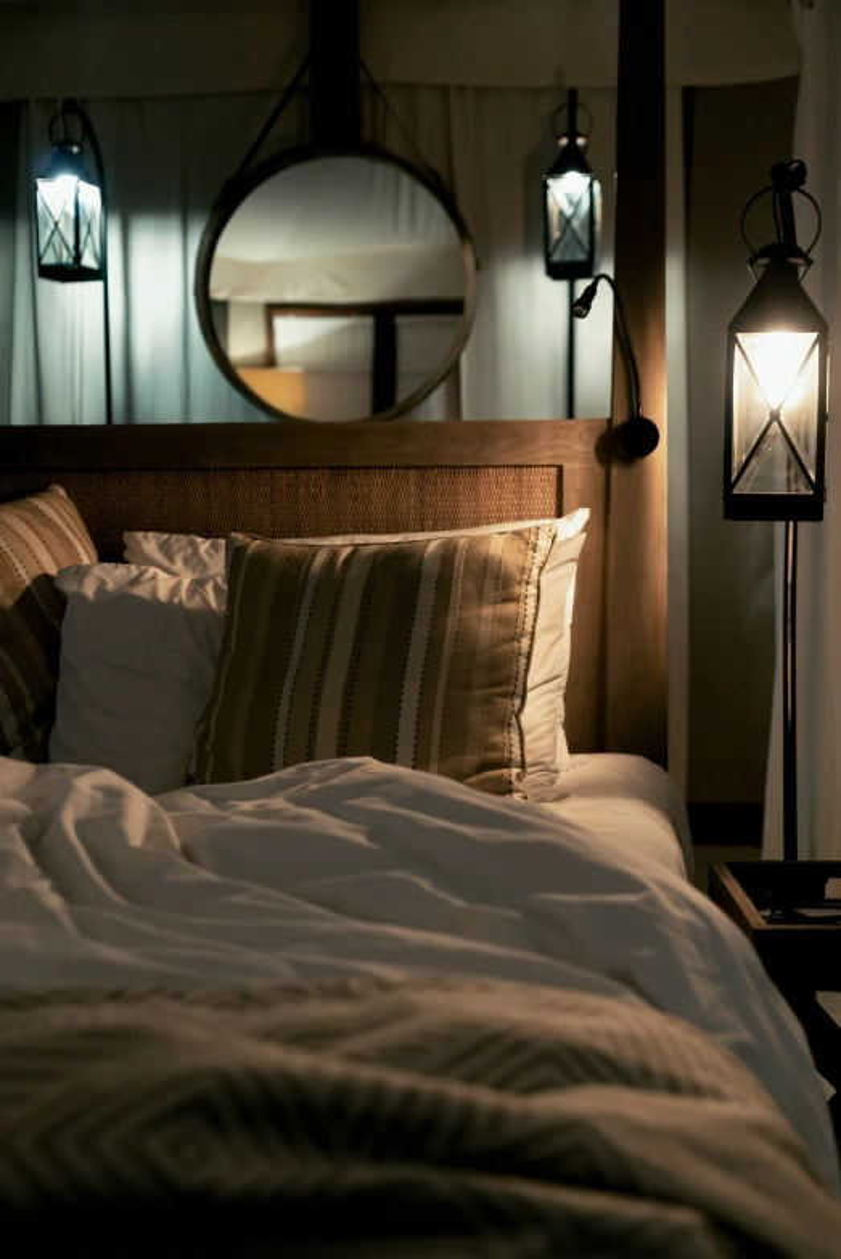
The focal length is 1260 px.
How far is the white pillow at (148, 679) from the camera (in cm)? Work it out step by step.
Endpoints: (148, 566), (150, 794)
Actual size: about 35.3 cm
Size in pixels = sqrt((150 - 148)^2 + (794 - 566)^2) = 228 px
Depth = focal length * actual size / size in pixels = 1260 * 35.3 / 228 = 195.1 cm
